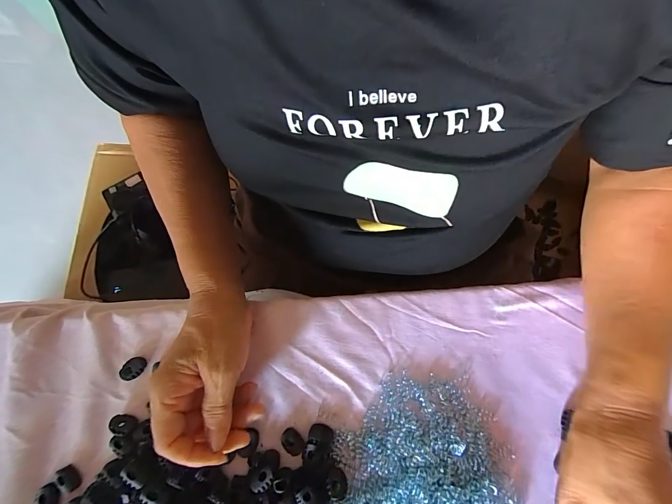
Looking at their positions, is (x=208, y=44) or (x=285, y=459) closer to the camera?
(x=208, y=44)

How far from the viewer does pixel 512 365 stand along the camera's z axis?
0.31 metres

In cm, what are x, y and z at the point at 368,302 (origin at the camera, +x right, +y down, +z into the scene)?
(3.2, 5.0, 31.8)

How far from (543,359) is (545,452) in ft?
0.27

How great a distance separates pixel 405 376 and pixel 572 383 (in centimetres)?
15.7

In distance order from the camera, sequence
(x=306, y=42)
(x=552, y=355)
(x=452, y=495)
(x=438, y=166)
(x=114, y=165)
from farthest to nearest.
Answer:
(x=114, y=165) > (x=552, y=355) > (x=452, y=495) > (x=438, y=166) > (x=306, y=42)

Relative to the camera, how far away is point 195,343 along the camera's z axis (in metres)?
0.24

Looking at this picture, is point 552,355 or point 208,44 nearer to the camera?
point 208,44

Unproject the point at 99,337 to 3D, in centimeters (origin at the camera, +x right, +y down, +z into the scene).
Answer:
(-22.5, 8.1, 30.3)

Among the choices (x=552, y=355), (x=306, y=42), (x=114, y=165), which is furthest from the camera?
(x=114, y=165)

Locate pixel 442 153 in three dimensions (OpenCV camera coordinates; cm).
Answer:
(6.7, -6.1, 20.3)

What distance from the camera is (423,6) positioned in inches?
5.39

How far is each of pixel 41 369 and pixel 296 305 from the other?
9.41 inches

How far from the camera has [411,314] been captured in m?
0.32

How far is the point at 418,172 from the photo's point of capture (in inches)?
8.70

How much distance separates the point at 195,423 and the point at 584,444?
28.7 cm

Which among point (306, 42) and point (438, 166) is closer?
point (306, 42)

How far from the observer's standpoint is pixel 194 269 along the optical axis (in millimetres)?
269

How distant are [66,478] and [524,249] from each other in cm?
52.6

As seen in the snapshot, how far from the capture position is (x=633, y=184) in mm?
257

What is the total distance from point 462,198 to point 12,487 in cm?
44.5

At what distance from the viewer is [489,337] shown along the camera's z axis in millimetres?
312

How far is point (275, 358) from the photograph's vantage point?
0.990ft
